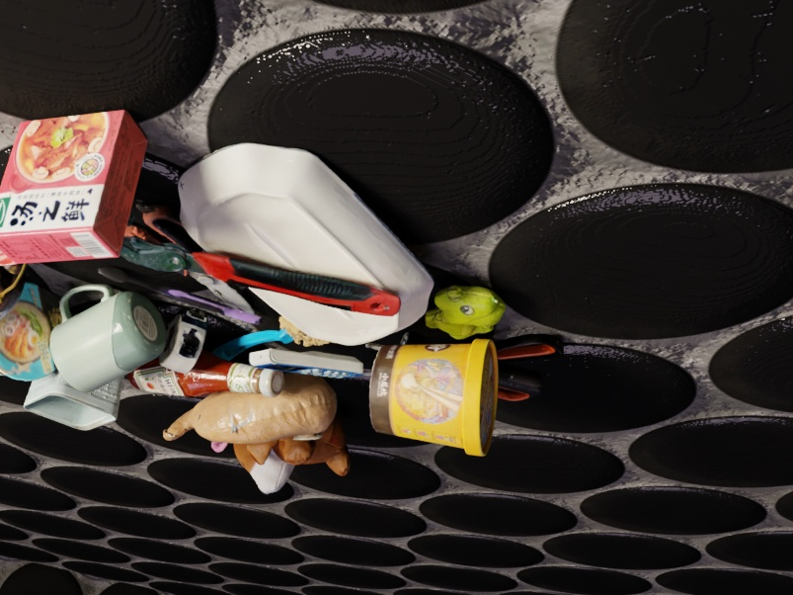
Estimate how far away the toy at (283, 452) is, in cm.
125.5
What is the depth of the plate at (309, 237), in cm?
81.4
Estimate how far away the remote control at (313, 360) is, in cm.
100.4
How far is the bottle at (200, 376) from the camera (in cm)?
107.2
